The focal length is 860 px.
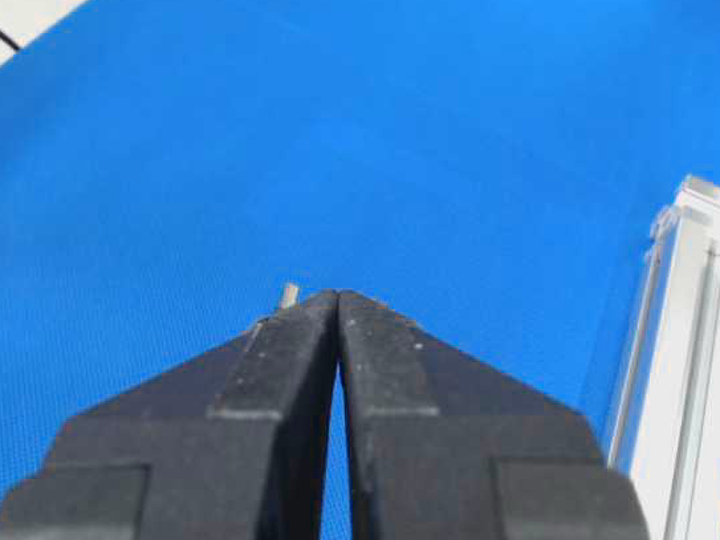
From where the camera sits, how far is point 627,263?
32.4cm

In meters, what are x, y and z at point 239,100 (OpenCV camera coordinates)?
(-0.047, -0.066, 0.337)

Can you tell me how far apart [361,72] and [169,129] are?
0.284 feet

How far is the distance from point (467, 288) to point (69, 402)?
0.448 ft

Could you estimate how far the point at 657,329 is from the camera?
0.283m

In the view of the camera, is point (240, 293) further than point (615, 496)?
Yes

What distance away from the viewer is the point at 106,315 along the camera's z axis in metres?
0.264

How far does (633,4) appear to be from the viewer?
42.8 centimetres

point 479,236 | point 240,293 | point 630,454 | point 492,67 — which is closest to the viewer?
point 630,454

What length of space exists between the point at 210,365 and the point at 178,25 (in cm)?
28.1

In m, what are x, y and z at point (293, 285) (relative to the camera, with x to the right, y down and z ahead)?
(-0.022, 0.005, 0.284)

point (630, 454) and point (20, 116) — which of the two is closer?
point (630, 454)

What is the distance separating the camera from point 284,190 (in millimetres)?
313

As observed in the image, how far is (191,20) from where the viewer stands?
357 millimetres

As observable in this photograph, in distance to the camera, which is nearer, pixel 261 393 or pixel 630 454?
pixel 261 393

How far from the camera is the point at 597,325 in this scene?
302 millimetres

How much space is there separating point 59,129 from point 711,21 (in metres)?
0.318

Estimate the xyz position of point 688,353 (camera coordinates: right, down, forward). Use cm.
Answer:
(10.6, 2.7, 27.8)

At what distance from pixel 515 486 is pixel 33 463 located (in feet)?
0.623

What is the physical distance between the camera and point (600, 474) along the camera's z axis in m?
0.072

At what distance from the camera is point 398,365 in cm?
10.2

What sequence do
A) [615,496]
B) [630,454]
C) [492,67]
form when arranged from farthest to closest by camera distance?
[492,67] > [630,454] > [615,496]

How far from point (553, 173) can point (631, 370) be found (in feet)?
0.323
